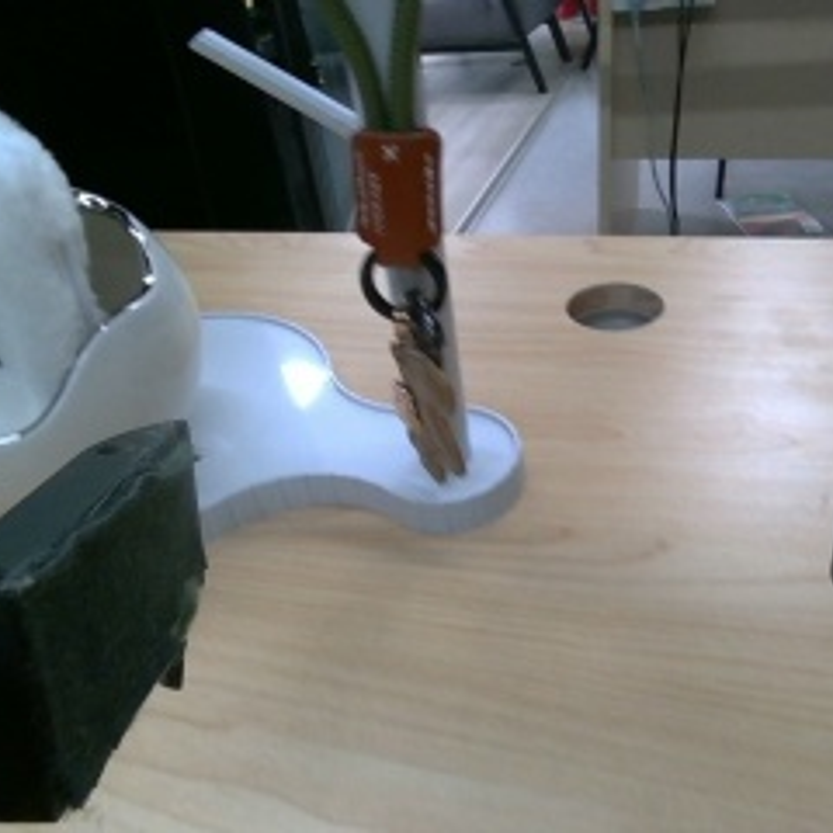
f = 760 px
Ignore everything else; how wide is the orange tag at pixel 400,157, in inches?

Approximately 0.9 in.

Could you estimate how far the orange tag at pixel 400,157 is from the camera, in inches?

Approximately 7.9 in.

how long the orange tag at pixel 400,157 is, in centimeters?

Approximately 3.6 cm.

